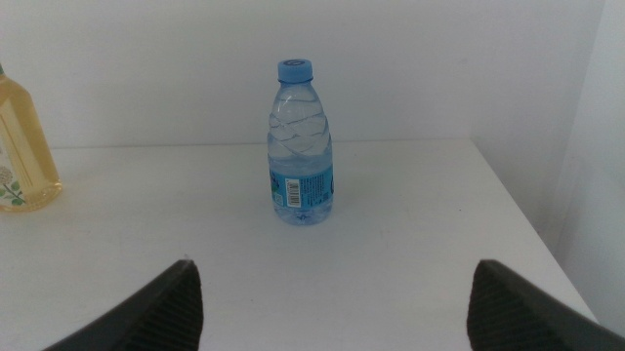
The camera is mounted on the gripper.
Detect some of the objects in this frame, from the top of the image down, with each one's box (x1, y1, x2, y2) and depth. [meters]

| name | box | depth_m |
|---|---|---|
| blue plastic water bottle | [268, 59, 334, 225] | 0.416 |
| yellow liquid bottle | [0, 65, 62, 212] | 0.501 |

